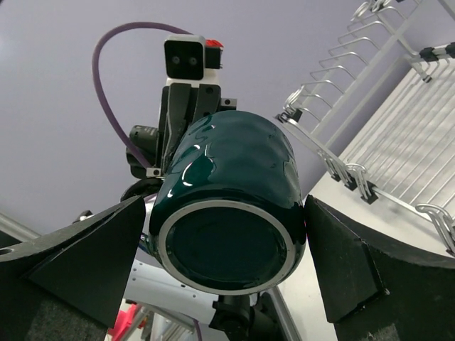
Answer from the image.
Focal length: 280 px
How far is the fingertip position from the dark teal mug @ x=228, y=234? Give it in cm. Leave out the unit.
2.2
